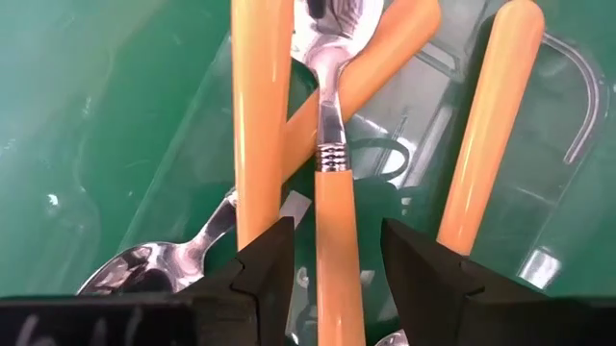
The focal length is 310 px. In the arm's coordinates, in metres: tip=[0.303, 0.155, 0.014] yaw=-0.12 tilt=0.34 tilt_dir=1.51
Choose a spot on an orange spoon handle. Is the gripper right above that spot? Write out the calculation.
Orange spoon handle: at (514, 42)
Where the gripper would land: (339, 230)
Gap right in the image ≈ 0.060 m
Gap up in the image ≈ 0.064 m
Image right, in the arm's axes = (cos(yaw), sin(yaw)) = (cos(-0.12), sin(-0.12)) = (0.993, -0.120)
Image up, in the arm's axes = (-sin(yaw), cos(yaw)) = (0.120, 0.993)
Move = gap right · image right + gap up · image up = 0.060 · (0.993, -0.120) + 0.064 · (0.120, 0.993) = (0.067, 0.056) m
New position = tip + move = (0.303, 0.155) + (0.067, 0.056) = (0.370, 0.211) m
Distance to move = √(0.067² + 0.056²) = 0.087 m
Lined up (within 0.02 m)? 0.087 ≥ 0.02, so no
